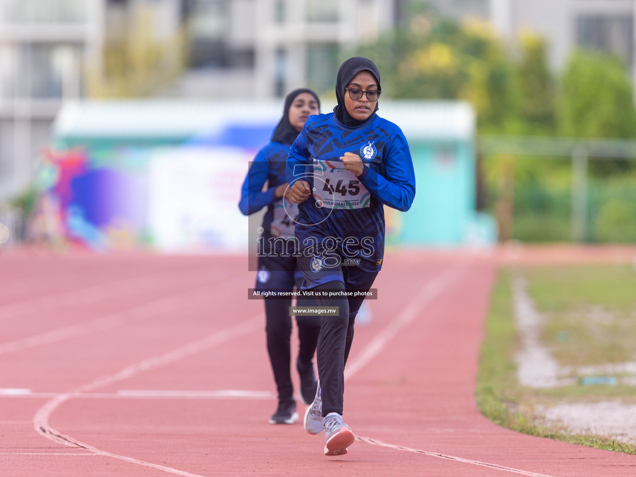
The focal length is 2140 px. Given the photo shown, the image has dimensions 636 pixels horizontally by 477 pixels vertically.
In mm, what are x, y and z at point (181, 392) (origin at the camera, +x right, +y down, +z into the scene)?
(-1077, 1215, 16825)

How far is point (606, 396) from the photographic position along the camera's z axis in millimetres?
16334

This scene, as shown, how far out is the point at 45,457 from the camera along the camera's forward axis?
35.8 feet

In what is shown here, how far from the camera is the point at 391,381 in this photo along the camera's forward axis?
18.4 m

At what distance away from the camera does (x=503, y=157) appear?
7777 centimetres

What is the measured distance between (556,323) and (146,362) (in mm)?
9709

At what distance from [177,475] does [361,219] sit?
6.12 feet

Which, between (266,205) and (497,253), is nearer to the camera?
(266,205)

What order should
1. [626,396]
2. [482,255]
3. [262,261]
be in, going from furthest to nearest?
[482,255] → [626,396] → [262,261]

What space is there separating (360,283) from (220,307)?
2343 cm

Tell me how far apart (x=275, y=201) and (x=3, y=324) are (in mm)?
15915

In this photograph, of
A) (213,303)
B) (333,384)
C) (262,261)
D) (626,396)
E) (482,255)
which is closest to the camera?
(333,384)

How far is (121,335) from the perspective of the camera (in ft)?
86.2

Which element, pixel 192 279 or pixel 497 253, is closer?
pixel 192 279

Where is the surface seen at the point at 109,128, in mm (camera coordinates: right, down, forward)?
(-7483, -3959, 76856)

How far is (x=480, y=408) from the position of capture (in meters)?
15.1

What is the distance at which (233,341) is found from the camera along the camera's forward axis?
25.1 metres

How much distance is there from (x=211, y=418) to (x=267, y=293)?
126 cm

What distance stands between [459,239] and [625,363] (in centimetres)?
5333

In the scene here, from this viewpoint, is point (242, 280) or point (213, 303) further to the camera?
point (242, 280)

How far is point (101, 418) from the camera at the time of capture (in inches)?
552

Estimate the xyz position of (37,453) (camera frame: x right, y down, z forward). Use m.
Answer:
(-1.46, 1.12, 11.14)

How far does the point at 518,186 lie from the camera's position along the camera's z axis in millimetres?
76831
